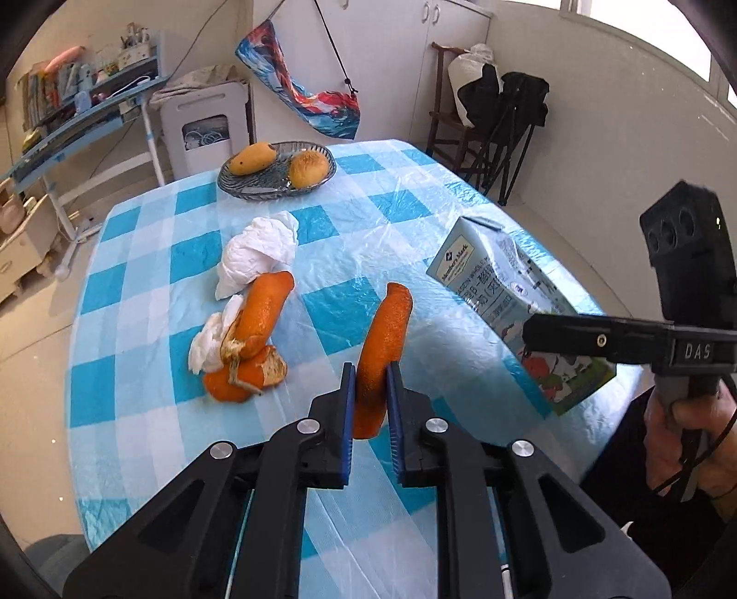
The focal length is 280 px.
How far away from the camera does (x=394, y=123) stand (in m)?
1.231

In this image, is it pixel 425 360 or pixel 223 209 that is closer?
pixel 425 360

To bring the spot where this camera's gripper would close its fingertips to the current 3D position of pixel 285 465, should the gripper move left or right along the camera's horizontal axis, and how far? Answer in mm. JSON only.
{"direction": "left", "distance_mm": 20}

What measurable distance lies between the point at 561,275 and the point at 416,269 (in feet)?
0.549

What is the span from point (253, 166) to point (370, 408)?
325 mm

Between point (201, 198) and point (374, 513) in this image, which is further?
point (201, 198)

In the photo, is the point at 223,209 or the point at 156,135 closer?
the point at 223,209

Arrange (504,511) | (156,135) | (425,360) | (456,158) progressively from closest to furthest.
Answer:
(504,511) < (425,360) < (156,135) < (456,158)

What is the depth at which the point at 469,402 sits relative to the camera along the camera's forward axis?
167mm

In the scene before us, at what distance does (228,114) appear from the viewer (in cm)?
85.5

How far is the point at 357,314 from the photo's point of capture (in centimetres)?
20.6

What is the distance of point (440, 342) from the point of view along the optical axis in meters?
0.196

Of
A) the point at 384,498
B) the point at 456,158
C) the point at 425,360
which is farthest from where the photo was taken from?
the point at 456,158

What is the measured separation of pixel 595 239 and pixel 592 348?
1298mm

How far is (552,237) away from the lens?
1120 mm

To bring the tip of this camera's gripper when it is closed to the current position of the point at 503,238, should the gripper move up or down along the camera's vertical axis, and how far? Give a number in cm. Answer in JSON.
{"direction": "up", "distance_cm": 6.8}

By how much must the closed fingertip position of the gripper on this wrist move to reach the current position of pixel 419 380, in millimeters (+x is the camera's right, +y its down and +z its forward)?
(35, 18, 46)

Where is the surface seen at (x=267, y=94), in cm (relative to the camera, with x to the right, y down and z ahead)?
(-39.2, -81.4, 86.0)

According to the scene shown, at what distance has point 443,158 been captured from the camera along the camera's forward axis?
1.294 meters

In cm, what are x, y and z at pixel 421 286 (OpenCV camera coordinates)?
(4.5, -1.1, 22.9)

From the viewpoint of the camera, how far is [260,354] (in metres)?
0.158

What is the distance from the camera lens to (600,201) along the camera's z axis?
852 millimetres

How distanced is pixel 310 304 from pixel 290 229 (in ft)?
0.233

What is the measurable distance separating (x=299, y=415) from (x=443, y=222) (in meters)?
0.236

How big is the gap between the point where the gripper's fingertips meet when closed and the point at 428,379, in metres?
0.065

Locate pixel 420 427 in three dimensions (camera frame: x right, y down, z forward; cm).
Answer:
(1.6, 3.7, 7.6)

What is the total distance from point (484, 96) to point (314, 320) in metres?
1.155
